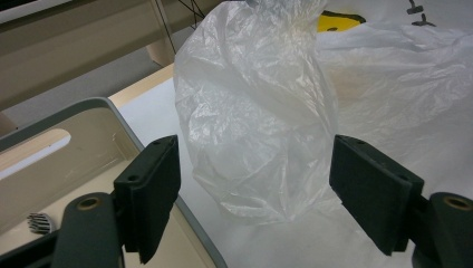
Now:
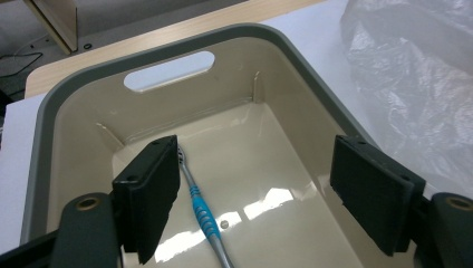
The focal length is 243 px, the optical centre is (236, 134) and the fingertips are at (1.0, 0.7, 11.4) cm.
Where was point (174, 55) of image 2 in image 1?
[26, 138]
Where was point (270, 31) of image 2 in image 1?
[100, 100]
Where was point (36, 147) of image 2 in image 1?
out of view
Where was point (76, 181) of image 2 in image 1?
out of view
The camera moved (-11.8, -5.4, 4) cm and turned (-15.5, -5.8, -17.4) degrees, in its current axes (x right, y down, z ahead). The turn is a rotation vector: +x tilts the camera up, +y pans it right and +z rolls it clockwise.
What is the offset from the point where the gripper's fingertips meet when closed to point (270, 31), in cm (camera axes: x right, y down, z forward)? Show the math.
Match in image 1: (100, 100)
Lens distortion: small
With the camera's turn undone = (100, 100) rotated by (15.5, 5.8, 17.4) degrees = (146, -6)
Shift in x = 146 - 270 = -124 px
Pixels from centre = 146 - 236 = -90 px
Depth = (focal length · move right - pixels from centre · move ahead) / shift = (243 · (-11.8) - (-90) · 4) / (-124) = (-2867.4 - (-360)) / (-124) = -2507.4 / (-124) = 20.2 cm
Right of the camera = (x - centre x) · depth / focal length = (270 - 236) · 20.2 / 243 = 2.8 cm
Down from the camera = (y - centre y) · depth / focal length = (31 - 134) · 20.2 / 243 = -8.6 cm
Offset = (right, down, depth) - fingertips = (2.8, -8.6, 20.2) - (1.0, 0.7, 11.4) = (1.8, -9.3, 8.8) cm
Would closing now pinch that exact spot? no
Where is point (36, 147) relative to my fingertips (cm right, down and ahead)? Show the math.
Match in image 1: out of view, so can't triangulate
Estimated depth ≈ 16.2 cm
Right of the camera ≈ -13.5 cm
Down from the camera ≈ 0.9 cm
Offset = (right, down, depth) - fingertips = (-13.5, 0.9, 16.2) - (1.0, 0.7, 11.4) = (-14.5, 0.2, 4.8) cm
Would closing now pinch that exact spot? no
